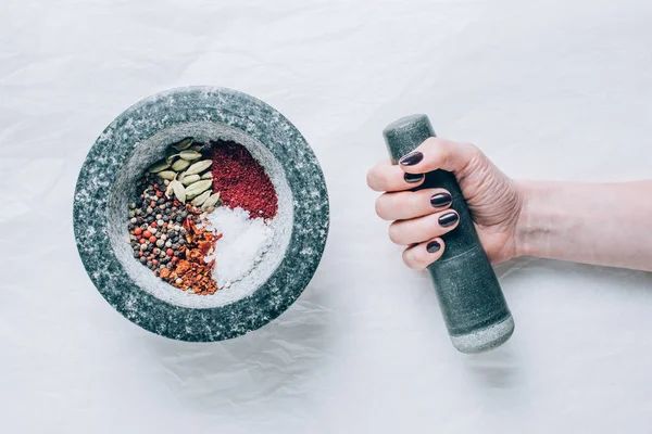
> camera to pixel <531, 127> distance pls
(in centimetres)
Looking through the camera, pixel <531, 127> is about 66.6 cm away.
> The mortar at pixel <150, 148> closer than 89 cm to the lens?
Yes
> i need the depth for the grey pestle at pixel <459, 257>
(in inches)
The camera is separated from the grey pestle at pixel <459, 257> by 23.8 in.
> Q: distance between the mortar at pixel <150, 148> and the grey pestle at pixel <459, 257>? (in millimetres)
The distance from the mortar at pixel <150, 148> to the grey pestle at pixel <459, 257> is 201 mm.
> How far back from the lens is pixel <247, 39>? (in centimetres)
In camera coordinates, pixel <247, 39> has a depth of 65.8 cm.
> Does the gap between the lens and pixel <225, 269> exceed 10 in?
Yes
